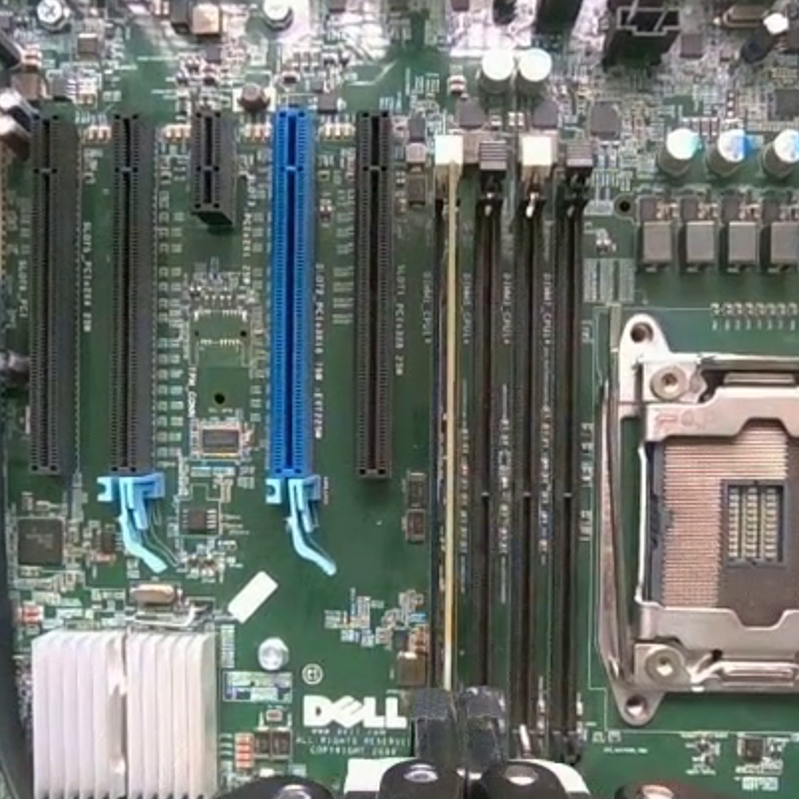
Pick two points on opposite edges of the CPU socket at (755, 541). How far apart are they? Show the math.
Physical span ~ 8.3 cm
Endpoints: (755, 356), (755, 692)
Span in pixels = 692 - 356 = 336 px
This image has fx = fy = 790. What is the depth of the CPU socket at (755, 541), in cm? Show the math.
Distance from the camera = focal length * physical span / span in pixels = 790 * 8.3 / 336 = 19.5 cm
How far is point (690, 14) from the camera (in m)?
0.197
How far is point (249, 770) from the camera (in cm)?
20.2
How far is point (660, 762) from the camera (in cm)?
19.9
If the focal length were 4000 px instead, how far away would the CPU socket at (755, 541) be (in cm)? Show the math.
Distance from the camera = focal length * physical span / span in pixels = 4000 * 8.3 / 336 = 98.8 cm
